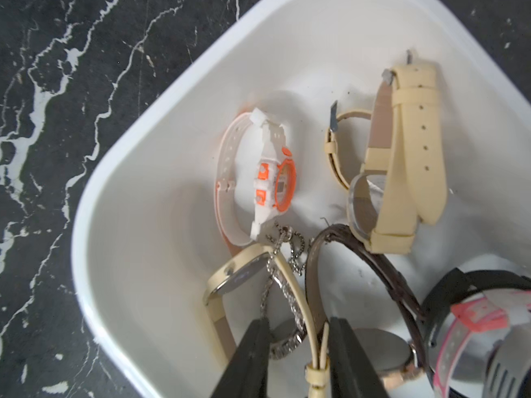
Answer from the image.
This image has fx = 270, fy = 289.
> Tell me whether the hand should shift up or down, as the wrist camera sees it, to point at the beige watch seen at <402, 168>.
up
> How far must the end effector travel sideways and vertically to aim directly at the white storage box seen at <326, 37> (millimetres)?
right 10 mm, up 85 mm
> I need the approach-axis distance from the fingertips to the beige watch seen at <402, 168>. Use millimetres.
~34 mm
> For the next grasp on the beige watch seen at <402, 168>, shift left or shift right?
right
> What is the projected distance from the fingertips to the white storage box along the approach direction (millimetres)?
~81 mm
